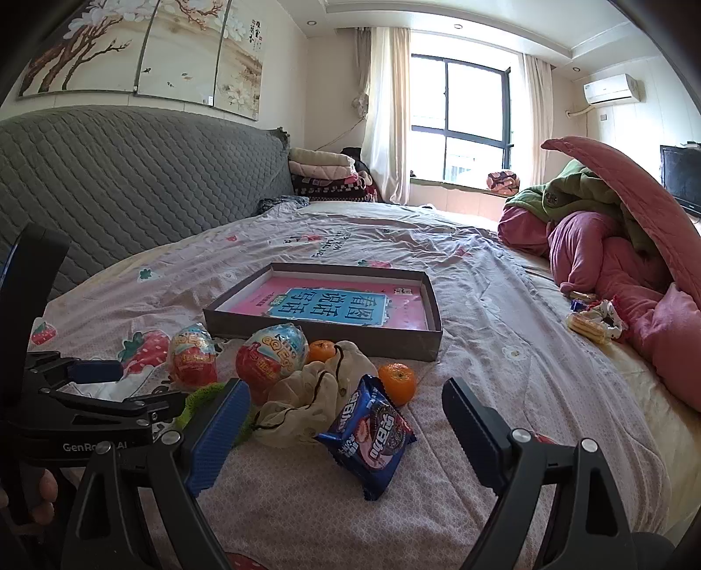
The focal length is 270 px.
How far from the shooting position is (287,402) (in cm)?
21.0

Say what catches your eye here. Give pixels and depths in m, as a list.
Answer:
- pink book [337, 304]: 0.414 m
- biscuit packet [368, 434]: 0.164 m

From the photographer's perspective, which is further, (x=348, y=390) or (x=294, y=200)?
(x=294, y=200)

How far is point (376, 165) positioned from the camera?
8.236 feet

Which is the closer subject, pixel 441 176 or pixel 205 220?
pixel 205 220

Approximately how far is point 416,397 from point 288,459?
130mm

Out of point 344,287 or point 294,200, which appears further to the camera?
point 294,200

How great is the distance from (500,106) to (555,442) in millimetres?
4206

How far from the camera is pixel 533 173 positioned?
7.139 feet

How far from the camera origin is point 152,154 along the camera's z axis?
0.659 m

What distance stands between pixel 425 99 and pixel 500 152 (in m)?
1.263

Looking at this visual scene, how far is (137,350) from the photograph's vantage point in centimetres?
28.1

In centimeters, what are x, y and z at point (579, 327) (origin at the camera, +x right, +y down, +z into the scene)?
(40.2, 3.6, 33.8)

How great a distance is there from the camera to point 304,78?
2232mm

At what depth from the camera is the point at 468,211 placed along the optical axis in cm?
273.5

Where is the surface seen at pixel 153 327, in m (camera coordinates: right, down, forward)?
(-0.287, 0.030, 0.321)

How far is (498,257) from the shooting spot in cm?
68.1

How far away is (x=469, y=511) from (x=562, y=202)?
0.954 meters
